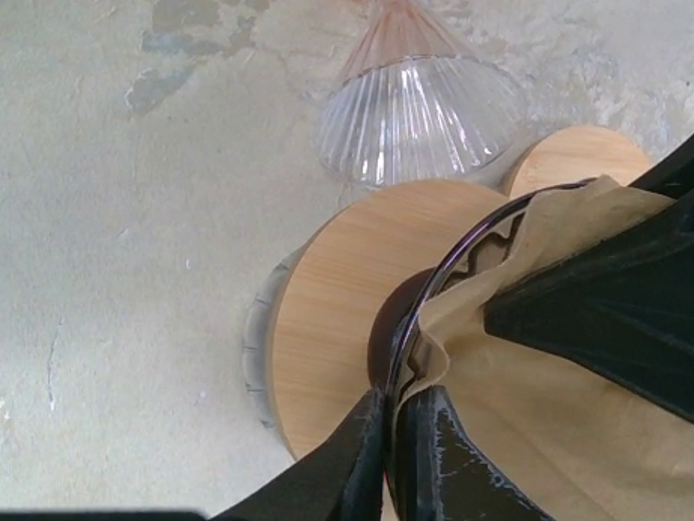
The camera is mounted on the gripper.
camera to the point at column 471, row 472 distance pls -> about 3.6 inches
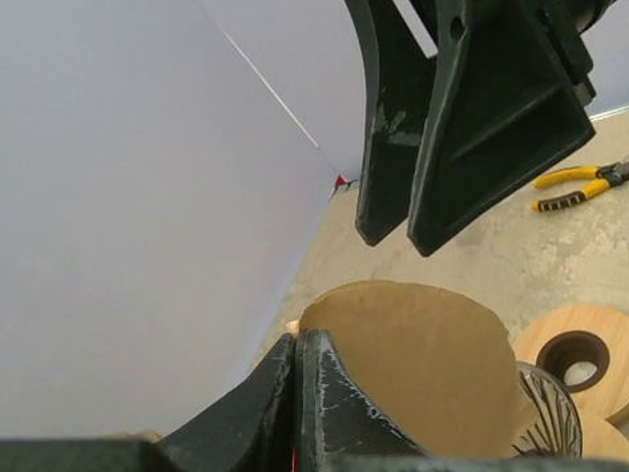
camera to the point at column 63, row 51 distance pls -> about 28.1 inches
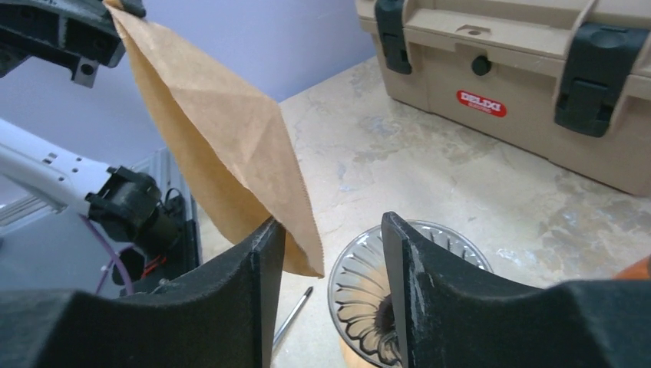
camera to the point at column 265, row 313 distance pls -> about 4.2 inches
